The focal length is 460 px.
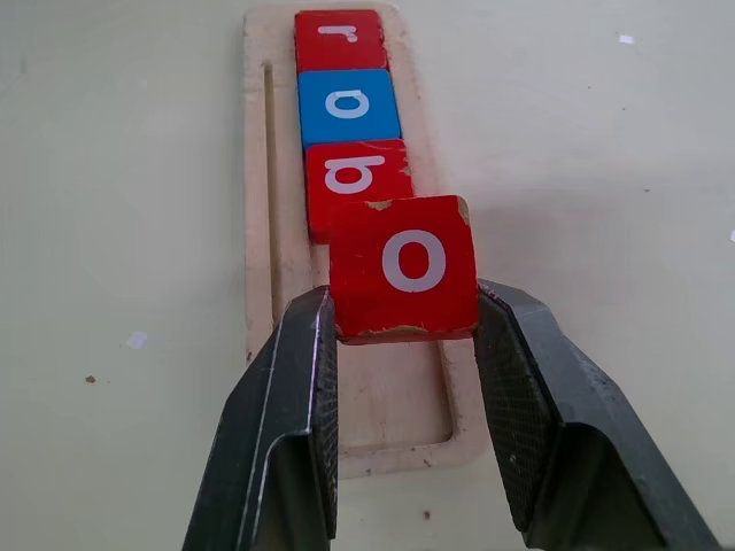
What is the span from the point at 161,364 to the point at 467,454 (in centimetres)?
8.1

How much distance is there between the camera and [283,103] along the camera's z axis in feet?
0.492

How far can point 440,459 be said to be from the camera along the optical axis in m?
0.107

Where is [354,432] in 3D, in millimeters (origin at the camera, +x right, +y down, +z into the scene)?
(-2, 38, 110)

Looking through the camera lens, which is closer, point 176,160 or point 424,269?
point 424,269

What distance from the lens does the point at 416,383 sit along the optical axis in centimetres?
11.5

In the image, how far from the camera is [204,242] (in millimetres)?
133

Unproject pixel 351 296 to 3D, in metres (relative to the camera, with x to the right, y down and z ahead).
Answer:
(-0.002, 0.004, 0.091)

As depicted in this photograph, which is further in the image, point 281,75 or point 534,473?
point 281,75

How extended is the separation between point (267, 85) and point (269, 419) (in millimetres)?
127

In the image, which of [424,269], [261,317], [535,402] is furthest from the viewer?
[261,317]

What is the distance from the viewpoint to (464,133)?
0.500 ft

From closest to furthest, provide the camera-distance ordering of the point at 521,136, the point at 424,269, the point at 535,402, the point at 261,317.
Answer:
the point at 535,402, the point at 424,269, the point at 261,317, the point at 521,136

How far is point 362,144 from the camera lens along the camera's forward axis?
0.136 metres

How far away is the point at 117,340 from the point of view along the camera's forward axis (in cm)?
12.1

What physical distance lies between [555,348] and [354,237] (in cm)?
4.5

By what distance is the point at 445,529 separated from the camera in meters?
0.102

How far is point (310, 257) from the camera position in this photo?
128mm

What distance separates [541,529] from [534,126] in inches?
5.07

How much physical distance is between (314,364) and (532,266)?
8.7 centimetres

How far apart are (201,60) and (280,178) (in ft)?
0.211

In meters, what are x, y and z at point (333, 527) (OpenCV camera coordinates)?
(-0.004, 0.040, 0.072)

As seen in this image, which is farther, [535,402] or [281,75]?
[281,75]
